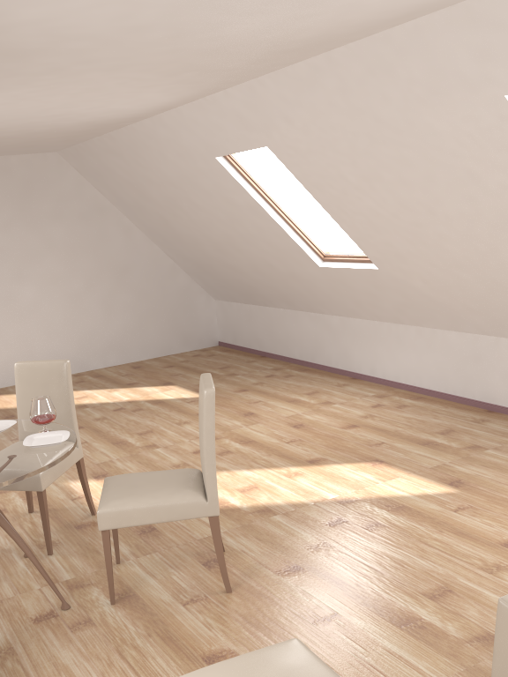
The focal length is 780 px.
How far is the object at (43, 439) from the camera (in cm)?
386.2
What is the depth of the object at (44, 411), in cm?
403.6
